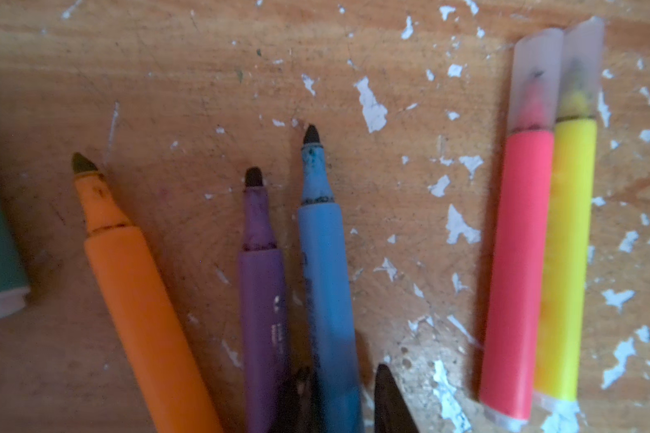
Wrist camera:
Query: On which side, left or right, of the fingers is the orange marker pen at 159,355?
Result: Left.
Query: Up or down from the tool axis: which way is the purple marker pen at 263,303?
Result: To aim directly at the purple marker pen at 263,303, the end effector must shift, in its own frame, up.
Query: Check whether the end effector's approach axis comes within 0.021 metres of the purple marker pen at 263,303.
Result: No.
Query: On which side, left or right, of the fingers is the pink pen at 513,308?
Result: Should be right.
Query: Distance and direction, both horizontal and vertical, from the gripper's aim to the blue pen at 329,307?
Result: Adjust 0.002 metres to the left and 0.027 metres up.
